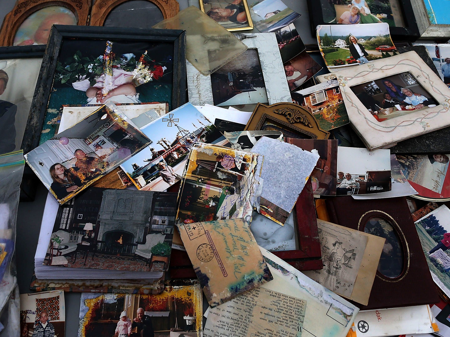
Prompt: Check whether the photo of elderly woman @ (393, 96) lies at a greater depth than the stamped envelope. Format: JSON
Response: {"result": true}

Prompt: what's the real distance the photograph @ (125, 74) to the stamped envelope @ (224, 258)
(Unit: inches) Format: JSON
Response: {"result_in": 12.7}

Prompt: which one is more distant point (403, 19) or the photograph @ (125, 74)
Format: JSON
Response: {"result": "point (403, 19)"}

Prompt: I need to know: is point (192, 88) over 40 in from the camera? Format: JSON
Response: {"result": false}

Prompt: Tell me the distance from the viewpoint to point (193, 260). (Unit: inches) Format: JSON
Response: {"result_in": 20.1}

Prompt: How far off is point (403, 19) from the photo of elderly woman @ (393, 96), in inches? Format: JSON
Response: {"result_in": 8.7}

